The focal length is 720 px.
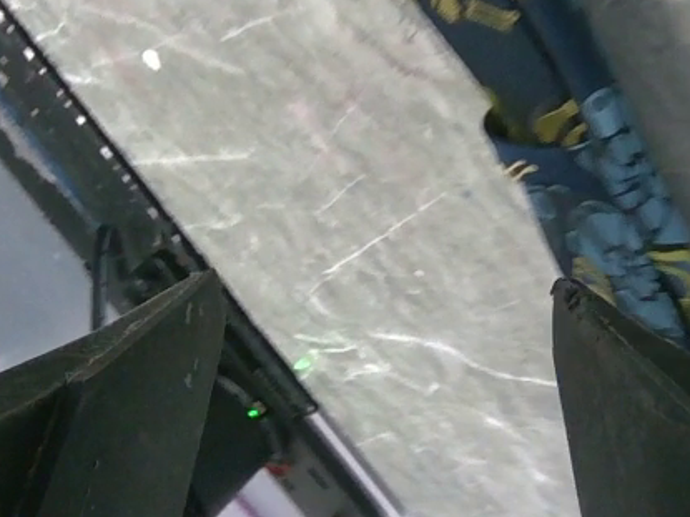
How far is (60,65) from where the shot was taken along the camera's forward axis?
0.359 metres

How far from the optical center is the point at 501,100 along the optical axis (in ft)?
0.576

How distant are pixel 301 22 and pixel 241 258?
0.143 m

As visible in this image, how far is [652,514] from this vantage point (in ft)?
0.272

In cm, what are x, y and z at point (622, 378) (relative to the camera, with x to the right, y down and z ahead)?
(3.6, 1.6, 9.3)

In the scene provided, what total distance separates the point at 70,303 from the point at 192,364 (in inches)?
17.05

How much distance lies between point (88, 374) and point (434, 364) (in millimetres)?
225

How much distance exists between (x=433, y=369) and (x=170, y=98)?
163mm

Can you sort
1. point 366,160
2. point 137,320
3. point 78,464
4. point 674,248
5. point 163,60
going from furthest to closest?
point 163,60
point 366,160
point 674,248
point 137,320
point 78,464

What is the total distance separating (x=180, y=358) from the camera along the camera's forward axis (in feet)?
0.405

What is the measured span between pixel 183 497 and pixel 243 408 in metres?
0.273

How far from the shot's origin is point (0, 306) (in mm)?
649

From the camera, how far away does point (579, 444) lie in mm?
119

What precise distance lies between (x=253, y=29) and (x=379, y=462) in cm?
23.4

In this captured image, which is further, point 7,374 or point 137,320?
point 137,320

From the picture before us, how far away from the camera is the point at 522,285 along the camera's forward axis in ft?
0.814

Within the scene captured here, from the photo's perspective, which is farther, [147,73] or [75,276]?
[75,276]

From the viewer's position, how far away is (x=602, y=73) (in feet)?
0.518

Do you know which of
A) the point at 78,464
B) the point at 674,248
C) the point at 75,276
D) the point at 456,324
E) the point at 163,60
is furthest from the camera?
the point at 75,276

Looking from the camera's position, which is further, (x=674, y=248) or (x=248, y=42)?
(x=248, y=42)

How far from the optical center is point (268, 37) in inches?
10.09

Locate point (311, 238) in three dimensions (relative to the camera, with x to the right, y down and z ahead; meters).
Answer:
(-0.014, -0.009, 0.311)

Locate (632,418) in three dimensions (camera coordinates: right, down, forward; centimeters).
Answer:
(3.6, 2.0, 8.9)
